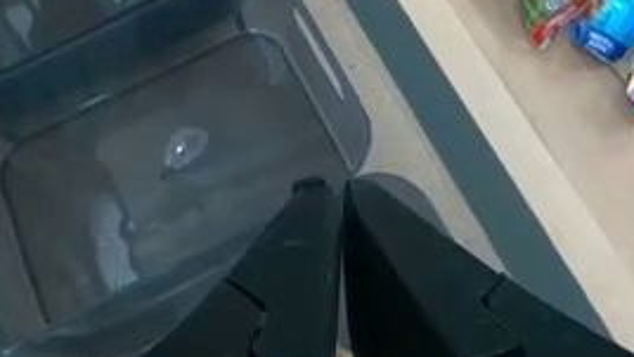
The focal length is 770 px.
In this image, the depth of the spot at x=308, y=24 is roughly 17 inches.
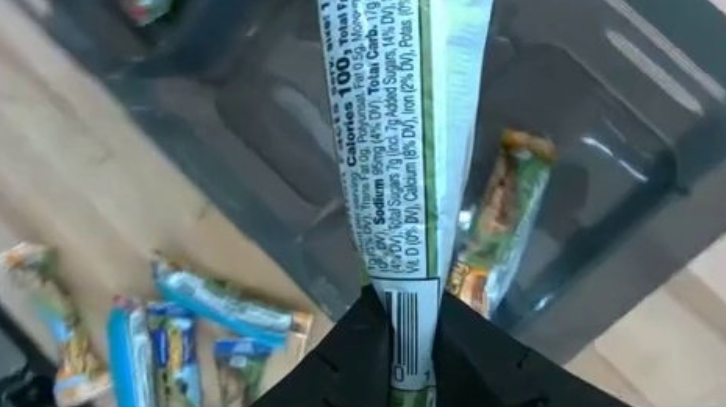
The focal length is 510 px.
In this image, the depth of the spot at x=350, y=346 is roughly 3 inches.
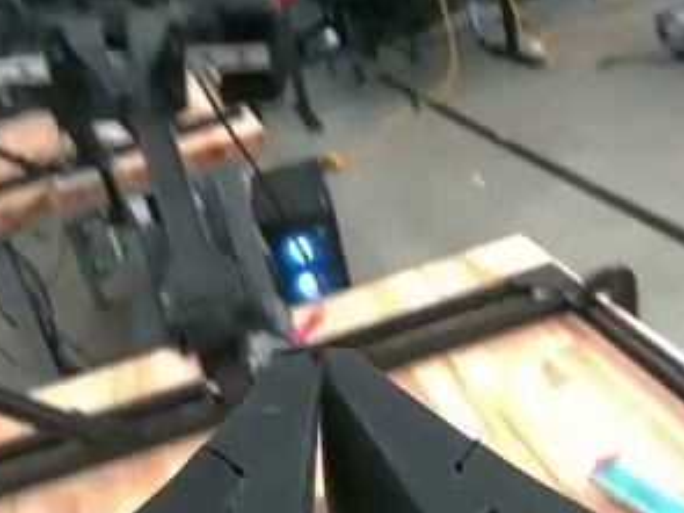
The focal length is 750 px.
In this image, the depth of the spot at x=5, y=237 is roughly 64 inches.
